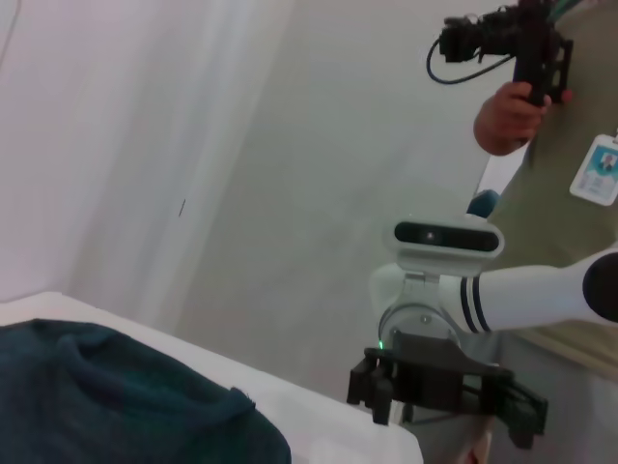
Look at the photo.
**Question:** Estimate depth: the person at <569, 197>.
a: 3 ft
b: 1 ft
**Answer:** a

**Question:** Estimate the distance from the camera to the spot at pixel <408, 191>.
a: 44 ft
b: 5 ft
c: 11 ft
d: 22 ft
**Answer:** b

**Question:** Is the spot at pixel <381, 119> in front of the spot at pixel <36, 116>, as seen from the camera?
a: Yes
b: No
**Answer:** b

**Question:** Give me the range from the camera to the spot at pixel <234, 307>.
a: 3 ft
b: 5 ft
**Answer:** b

**Question:** What is the depth value of the spot at pixel <439, 107>?
a: 8 ft
b: 5 ft
**Answer:** b

**Question:** How far are the spot at pixel <408, 191> and the person at <569, 197> from each other?
a: 2 ft
b: 1 ft
c: 3 ft
**Answer:** c

**Question:** Give the depth of the spot at pixel <559, 347> relative to the camera.
a: 3 ft
b: 5 ft
**Answer:** a

